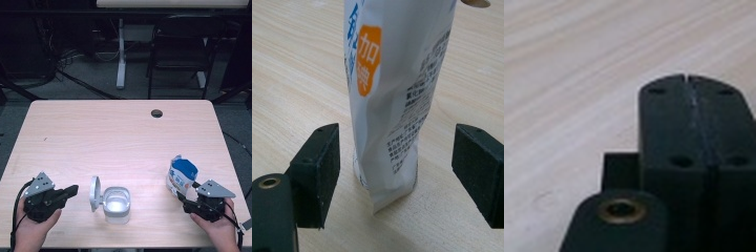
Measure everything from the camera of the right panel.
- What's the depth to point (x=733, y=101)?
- 12.6 cm
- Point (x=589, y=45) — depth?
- 28.9 cm
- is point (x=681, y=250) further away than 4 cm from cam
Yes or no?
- Yes
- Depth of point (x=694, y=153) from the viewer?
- 9.3 cm
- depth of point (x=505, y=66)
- 27.2 cm
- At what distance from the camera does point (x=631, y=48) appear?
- 29.1 cm
